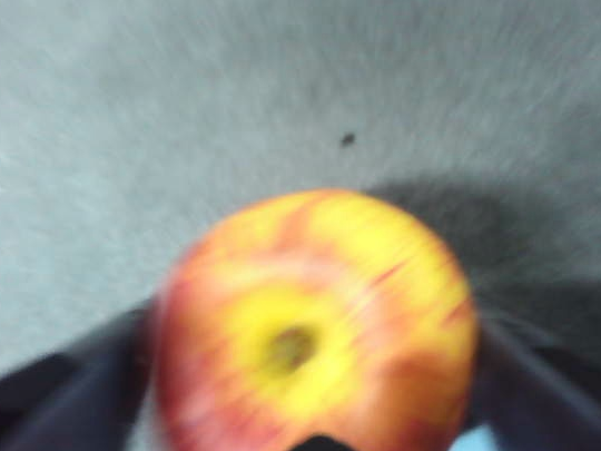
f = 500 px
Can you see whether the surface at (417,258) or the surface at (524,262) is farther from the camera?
the surface at (524,262)
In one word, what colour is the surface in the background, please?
Grey
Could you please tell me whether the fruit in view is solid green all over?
No, it's red and yellow.
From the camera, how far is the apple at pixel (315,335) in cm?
9.2 cm
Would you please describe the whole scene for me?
A round red and yellow fruit that looks like an apple fills the lower middle of a blurry close-up, resting on a plain grey surface. Dark, blurred shapes that appear to be gripper fingers sit on either side of it. A small dark speck lies on the surface beyond the fruit, and a bit of light blue shows at the bottom edge.
